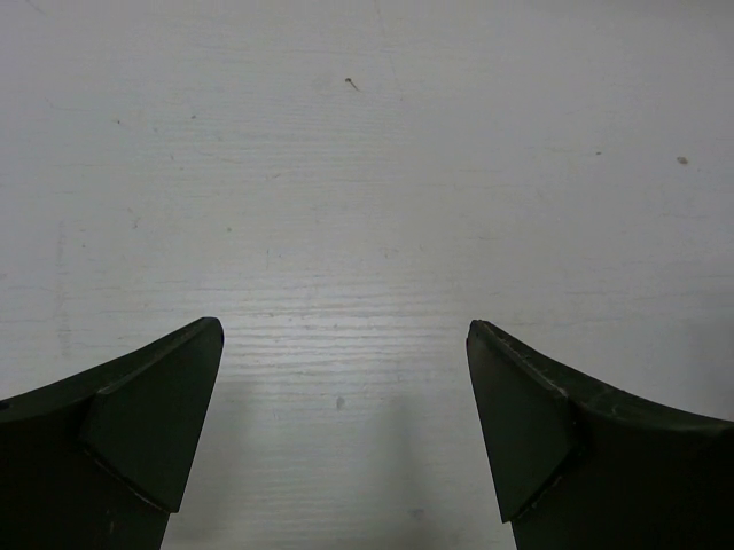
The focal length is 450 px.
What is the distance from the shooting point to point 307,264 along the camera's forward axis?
8.44 inches

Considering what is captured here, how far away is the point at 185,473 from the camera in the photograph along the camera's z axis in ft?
0.401

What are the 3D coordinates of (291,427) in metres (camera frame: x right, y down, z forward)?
(-0.028, 0.062, 0.188)

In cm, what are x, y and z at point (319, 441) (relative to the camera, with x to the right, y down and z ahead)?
(-1.6, 6.8, 18.8)

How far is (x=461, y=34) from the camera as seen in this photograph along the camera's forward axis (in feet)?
0.920

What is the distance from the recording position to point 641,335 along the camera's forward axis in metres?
0.225

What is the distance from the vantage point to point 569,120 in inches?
10.54

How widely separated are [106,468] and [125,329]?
121 millimetres

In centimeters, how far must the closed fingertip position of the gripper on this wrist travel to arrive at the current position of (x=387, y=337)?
6.1

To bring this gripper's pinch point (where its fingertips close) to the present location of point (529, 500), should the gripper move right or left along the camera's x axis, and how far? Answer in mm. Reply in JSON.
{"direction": "right", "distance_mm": 42}

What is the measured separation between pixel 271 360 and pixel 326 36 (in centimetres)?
19.3

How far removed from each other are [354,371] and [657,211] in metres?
0.197

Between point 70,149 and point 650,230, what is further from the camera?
point 650,230

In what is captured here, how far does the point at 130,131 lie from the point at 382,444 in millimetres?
195

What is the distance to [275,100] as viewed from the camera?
24.4cm

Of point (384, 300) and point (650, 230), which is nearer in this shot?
point (384, 300)

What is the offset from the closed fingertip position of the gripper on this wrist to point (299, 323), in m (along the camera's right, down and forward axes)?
(-0.021, 0.003, 0.055)

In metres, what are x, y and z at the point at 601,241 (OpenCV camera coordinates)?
(0.131, -0.021, 0.241)

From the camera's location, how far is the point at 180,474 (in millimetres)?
119

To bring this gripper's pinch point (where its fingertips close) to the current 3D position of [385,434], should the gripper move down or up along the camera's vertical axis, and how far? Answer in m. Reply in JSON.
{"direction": "down", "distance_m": 0.050}

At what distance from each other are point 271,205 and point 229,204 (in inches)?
0.78

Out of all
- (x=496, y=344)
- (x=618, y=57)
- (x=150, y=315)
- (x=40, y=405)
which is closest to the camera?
(x=40, y=405)

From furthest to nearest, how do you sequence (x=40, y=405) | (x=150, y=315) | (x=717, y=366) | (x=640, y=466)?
(x=717, y=366)
(x=150, y=315)
(x=40, y=405)
(x=640, y=466)

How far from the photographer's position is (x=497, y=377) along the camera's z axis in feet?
0.387

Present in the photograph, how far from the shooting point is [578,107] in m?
0.273

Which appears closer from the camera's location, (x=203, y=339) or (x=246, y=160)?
(x=203, y=339)

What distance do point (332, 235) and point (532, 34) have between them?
0.199 m
